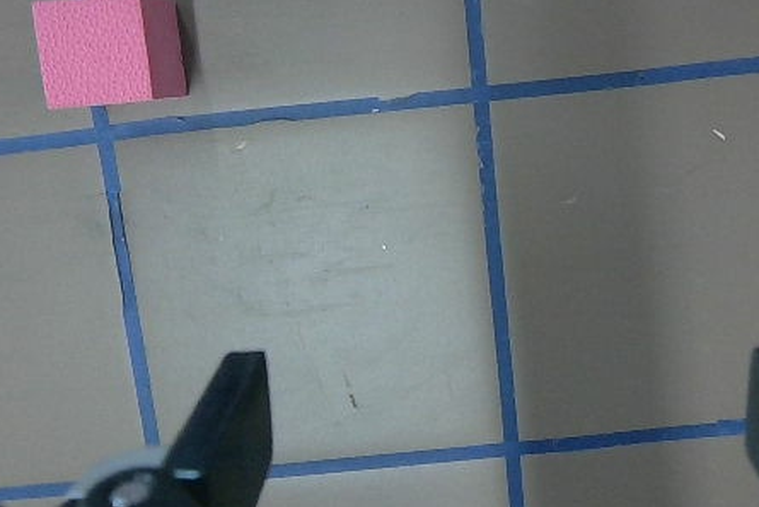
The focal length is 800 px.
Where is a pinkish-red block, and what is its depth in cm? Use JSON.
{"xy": [108, 48], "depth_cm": 43.7}
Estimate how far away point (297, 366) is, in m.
0.53
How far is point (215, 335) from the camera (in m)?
0.53
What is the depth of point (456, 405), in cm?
53.1
